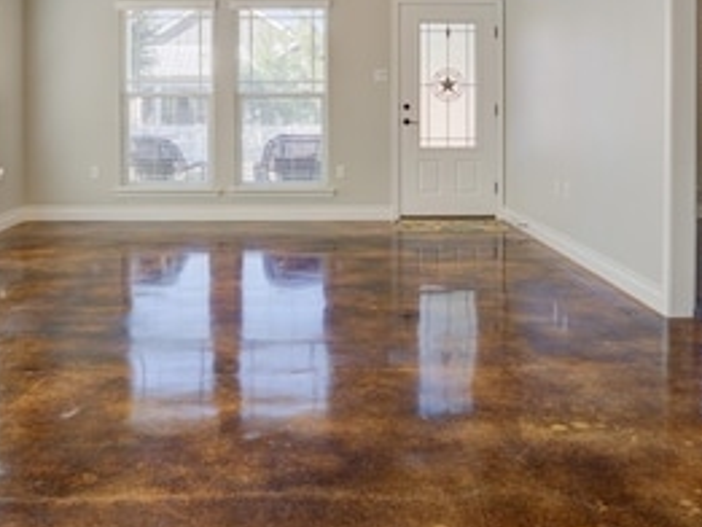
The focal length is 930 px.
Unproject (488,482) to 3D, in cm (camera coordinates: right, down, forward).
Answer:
(40, 63, 269)

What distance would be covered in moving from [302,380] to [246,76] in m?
5.80

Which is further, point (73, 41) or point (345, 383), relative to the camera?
point (73, 41)

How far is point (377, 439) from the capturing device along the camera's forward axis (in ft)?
10.1

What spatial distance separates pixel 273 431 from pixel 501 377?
1.05 metres

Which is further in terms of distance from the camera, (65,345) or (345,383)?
(65,345)

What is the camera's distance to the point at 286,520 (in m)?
2.47

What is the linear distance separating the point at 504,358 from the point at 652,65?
201 cm

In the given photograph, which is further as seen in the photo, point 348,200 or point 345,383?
point 348,200

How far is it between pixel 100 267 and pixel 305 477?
13.4ft

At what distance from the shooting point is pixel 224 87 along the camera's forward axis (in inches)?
354

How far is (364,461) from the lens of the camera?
9.44 feet

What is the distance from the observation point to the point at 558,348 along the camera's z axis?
422 centimetres

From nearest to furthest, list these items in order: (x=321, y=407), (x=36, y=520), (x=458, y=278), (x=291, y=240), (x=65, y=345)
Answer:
(x=36, y=520), (x=321, y=407), (x=65, y=345), (x=458, y=278), (x=291, y=240)

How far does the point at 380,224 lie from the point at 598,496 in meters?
6.32

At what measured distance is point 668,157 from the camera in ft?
15.7

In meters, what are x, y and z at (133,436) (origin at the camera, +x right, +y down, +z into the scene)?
(-0.72, 0.57, 3.14)

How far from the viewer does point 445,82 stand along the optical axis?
8.99 meters

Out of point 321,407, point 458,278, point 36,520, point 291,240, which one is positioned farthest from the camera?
point 291,240

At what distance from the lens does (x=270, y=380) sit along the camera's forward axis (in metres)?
3.76

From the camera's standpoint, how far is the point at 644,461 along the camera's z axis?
2.84 metres

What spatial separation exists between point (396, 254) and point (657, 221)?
96.2 inches

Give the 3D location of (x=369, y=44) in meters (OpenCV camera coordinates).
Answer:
(0.19, -2.12, 8.94)
